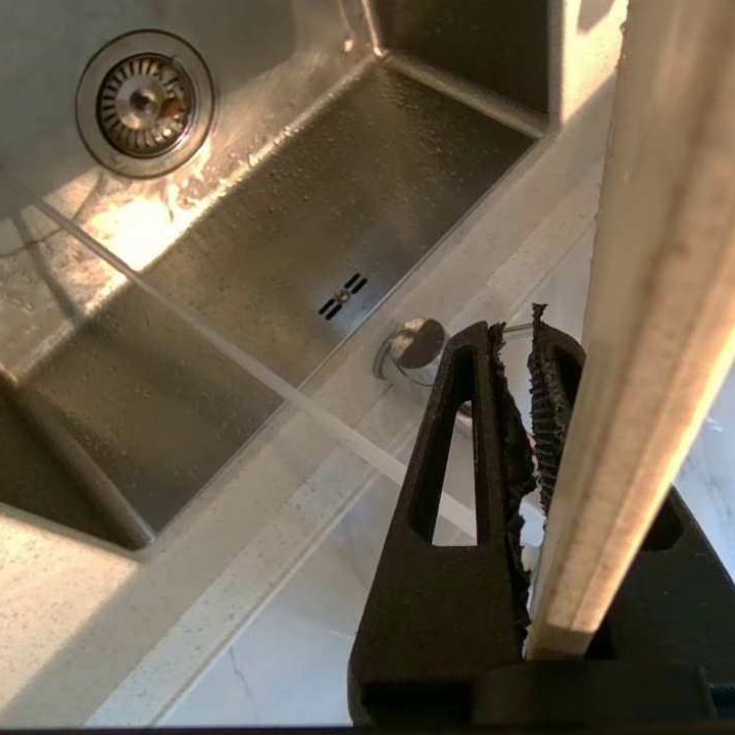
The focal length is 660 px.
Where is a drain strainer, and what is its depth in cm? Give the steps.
Location: (146, 93)
Endpoints: (77, 104), (212, 104)
Size in pixels = 212 - 77 = 135 px
Real size ≈ 10.9 cm
Depth = focal length * real size / size in pixels = 660 * 10.9 / 135 = 53.3 cm
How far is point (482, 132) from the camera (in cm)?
62.8
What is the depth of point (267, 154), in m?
0.62
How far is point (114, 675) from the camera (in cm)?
51.0
